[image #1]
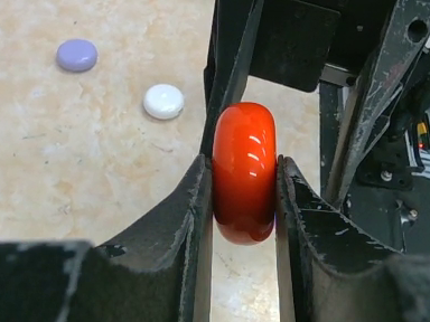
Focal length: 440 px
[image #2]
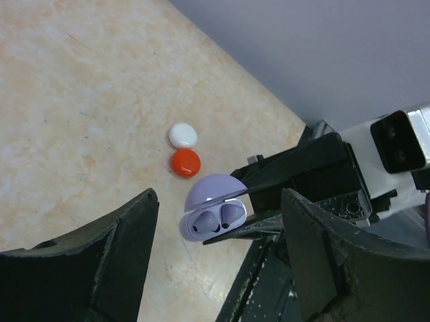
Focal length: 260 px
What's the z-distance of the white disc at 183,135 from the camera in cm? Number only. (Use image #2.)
44.2

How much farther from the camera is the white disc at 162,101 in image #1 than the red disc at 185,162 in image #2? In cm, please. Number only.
10.9

